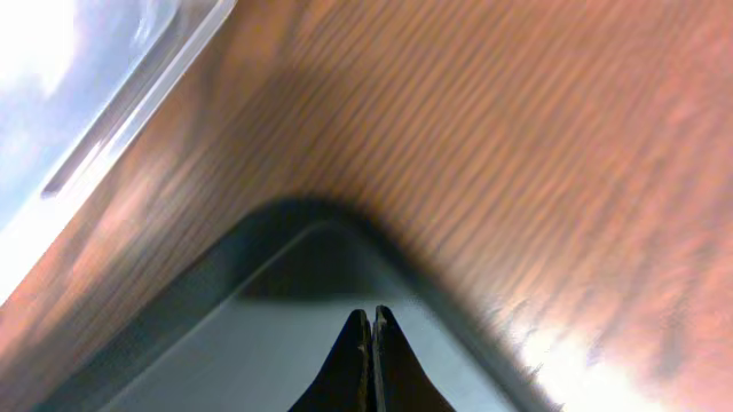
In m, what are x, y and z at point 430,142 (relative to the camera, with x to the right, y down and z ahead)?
(0.023, -0.021, 0.130)

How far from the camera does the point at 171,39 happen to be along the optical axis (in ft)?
0.420

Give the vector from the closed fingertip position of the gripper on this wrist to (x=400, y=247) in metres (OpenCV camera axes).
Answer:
(0.013, -0.020, 0.035)

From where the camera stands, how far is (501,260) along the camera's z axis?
0.421ft

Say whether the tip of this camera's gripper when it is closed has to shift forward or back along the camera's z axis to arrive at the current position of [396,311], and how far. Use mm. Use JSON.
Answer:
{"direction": "forward", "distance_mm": 35}

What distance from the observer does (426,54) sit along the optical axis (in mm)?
130

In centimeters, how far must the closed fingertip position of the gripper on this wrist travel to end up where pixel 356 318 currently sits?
1.3

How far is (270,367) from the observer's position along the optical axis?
0.130 meters

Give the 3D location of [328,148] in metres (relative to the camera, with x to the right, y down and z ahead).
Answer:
(-0.012, -0.020, 0.131)

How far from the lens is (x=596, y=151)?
0.128 metres

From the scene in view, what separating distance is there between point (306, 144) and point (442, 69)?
5.5 centimetres

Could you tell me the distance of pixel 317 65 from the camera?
0.436ft

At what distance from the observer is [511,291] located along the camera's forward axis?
0.420 ft

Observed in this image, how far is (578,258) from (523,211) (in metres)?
0.025

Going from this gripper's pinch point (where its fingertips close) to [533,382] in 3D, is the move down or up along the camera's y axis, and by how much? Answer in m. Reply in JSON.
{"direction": "down", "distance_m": 0.027}

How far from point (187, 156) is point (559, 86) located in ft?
0.441

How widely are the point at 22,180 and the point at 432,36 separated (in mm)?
149

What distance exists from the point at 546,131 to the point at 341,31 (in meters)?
0.081

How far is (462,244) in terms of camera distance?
0.129m

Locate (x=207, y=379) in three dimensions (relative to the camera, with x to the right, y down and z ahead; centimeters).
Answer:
(-5.5, 6.2, 13.0)

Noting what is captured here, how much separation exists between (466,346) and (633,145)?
0.090m

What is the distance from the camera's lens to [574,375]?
0.127 m
